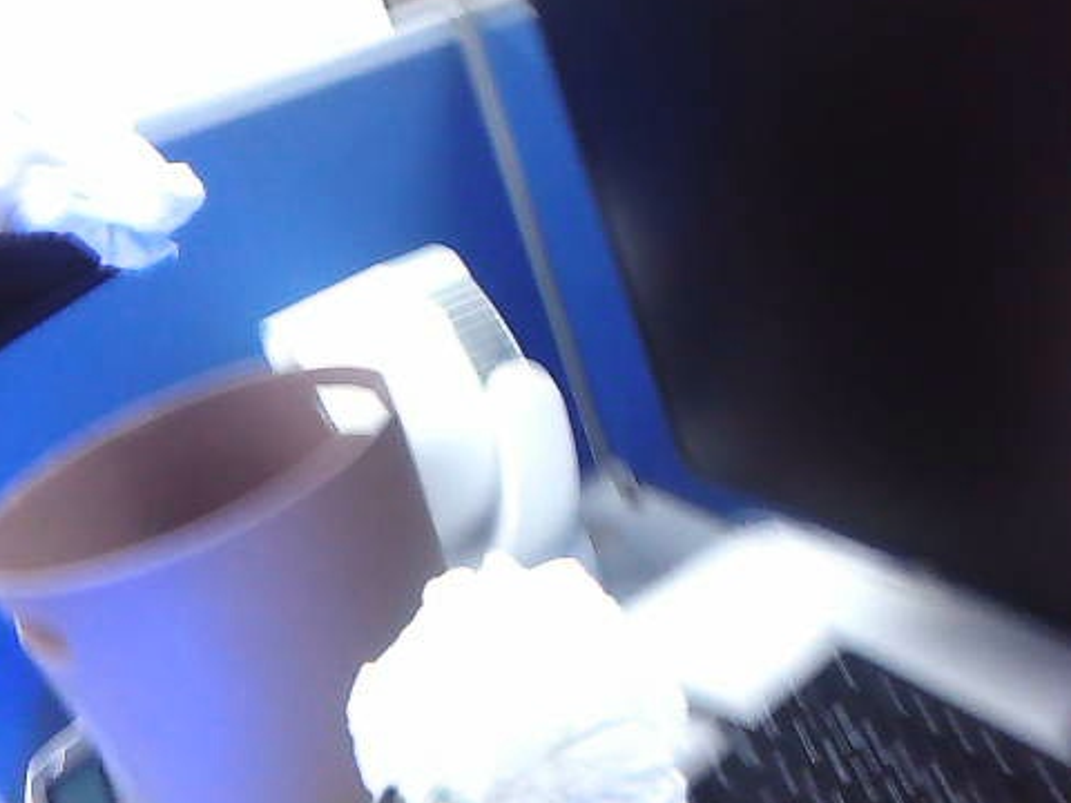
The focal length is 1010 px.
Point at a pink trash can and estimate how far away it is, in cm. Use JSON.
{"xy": [206, 632], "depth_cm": 39.5}
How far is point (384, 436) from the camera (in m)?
0.437
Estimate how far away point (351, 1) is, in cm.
179.6
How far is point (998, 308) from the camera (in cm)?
34.0
